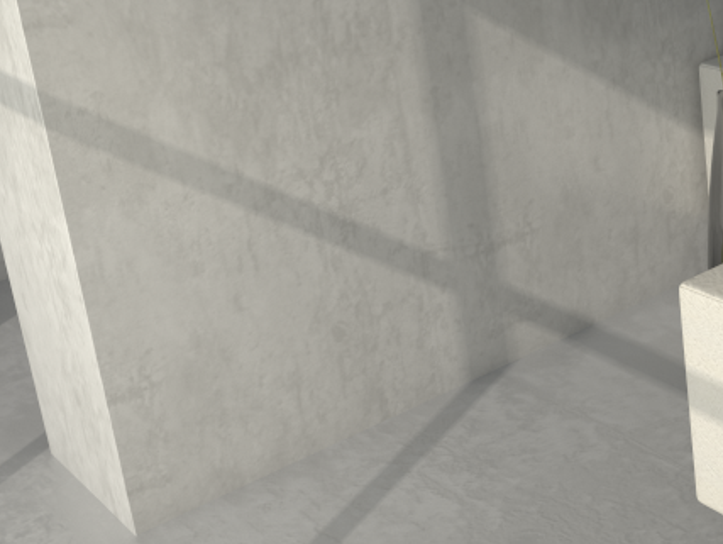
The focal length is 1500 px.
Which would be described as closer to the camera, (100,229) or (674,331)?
(100,229)

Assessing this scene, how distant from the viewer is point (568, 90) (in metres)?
3.56

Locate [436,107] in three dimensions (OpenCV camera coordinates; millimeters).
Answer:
(167, -370, 3369)

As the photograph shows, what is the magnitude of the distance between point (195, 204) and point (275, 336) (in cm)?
37

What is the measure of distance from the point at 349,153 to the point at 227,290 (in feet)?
1.29

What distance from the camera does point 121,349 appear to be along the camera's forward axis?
312 cm

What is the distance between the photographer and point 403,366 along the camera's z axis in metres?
3.51

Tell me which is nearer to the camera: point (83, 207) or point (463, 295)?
point (83, 207)

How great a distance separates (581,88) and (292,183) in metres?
0.81

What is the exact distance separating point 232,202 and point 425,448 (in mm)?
710

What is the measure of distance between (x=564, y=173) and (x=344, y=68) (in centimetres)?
70

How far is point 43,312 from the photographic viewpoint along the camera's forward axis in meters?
3.32

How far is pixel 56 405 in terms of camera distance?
347 centimetres

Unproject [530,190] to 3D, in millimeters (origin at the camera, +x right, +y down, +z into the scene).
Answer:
(405, -194, 3579)

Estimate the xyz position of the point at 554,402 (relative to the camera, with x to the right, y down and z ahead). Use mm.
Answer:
(445, 299, 3477)

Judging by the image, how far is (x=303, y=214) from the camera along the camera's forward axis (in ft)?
10.7

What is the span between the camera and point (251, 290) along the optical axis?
128 inches

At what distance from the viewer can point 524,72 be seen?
347 centimetres

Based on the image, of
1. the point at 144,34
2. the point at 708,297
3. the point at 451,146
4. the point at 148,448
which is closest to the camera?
the point at 708,297

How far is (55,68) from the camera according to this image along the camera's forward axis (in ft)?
9.45

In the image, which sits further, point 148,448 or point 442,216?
point 442,216

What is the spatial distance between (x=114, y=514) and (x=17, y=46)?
1055 mm

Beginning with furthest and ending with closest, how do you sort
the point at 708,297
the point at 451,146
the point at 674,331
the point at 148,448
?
the point at 674,331, the point at 451,146, the point at 148,448, the point at 708,297
